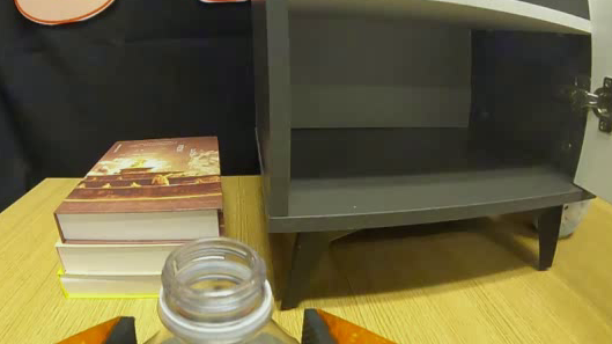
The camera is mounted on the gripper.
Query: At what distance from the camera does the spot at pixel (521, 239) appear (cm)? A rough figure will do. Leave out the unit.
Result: 49
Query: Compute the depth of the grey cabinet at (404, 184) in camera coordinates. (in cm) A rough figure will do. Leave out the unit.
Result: 36
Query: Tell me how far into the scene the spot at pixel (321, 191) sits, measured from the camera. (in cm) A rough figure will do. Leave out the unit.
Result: 34
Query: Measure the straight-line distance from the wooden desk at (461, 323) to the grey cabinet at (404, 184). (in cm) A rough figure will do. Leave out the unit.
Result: 18
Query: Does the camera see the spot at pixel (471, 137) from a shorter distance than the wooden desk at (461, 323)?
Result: Nope
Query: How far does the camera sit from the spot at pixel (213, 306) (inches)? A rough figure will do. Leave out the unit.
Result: 4
